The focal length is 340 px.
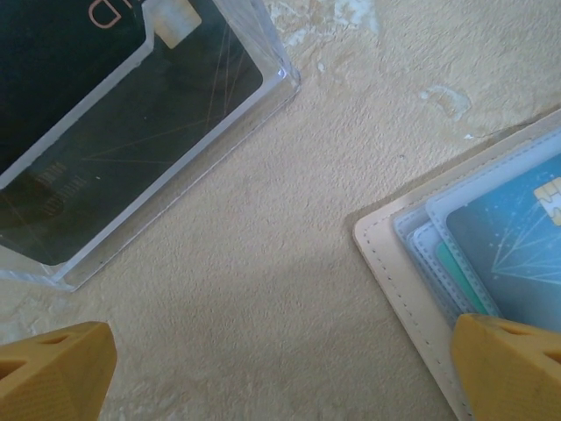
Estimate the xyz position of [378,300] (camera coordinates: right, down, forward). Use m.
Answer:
(0.030, 0.028, 0.103)

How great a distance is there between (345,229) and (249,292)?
36 mm

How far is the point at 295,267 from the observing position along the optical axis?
0.350ft

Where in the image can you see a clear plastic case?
(219, 132)

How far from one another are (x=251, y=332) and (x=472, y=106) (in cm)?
9.8

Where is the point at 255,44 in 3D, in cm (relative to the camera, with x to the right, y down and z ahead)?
(-0.6, -4.9, 10.1)

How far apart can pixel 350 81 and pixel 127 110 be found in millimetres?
68

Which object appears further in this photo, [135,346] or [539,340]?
[135,346]

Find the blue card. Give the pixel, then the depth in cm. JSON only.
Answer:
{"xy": [517, 228], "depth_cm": 9.0}

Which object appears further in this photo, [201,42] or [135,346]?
[135,346]

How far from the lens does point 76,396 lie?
0.079 metres

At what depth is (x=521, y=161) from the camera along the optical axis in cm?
9.6

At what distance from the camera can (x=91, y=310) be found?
114mm

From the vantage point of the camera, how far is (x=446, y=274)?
95 mm

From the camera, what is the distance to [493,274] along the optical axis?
0.300 feet

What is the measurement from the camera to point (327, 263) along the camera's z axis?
0.346 feet

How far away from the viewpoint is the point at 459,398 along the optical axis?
97 millimetres

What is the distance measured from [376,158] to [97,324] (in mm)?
92
